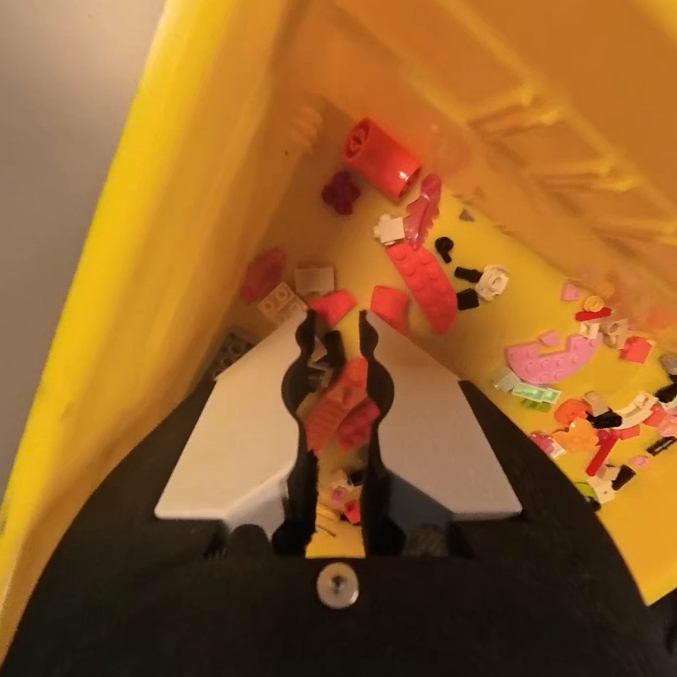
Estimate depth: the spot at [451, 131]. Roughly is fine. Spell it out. Ten centimetres.
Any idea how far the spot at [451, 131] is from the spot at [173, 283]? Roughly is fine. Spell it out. Eight centimetres.
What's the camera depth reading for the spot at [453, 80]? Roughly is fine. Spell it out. Eight centimetres.
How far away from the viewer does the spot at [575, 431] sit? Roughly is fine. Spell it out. Nineteen centimetres.
